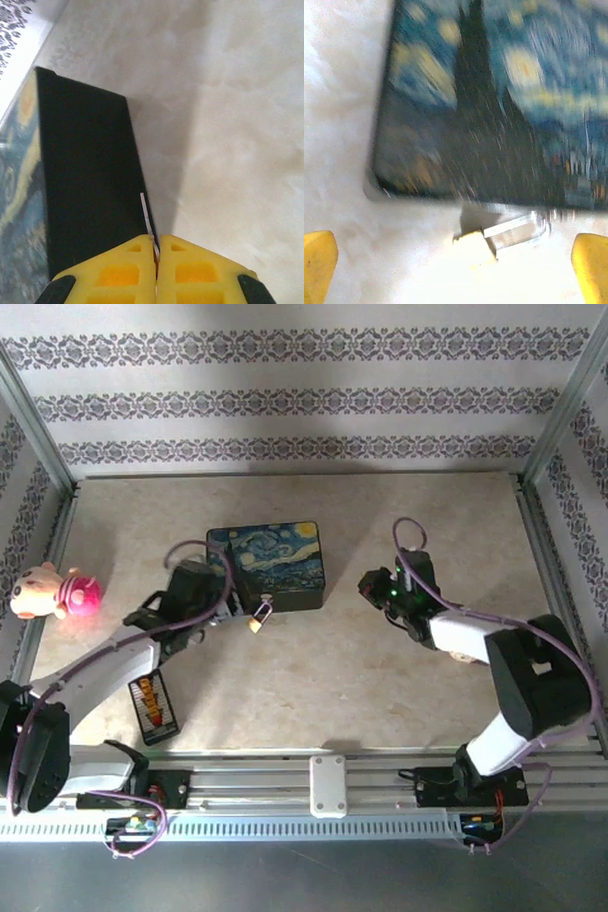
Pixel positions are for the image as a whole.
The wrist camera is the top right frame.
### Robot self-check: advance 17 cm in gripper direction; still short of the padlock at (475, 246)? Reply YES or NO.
NO

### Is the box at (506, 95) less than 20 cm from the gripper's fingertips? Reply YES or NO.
YES

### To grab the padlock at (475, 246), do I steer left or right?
right

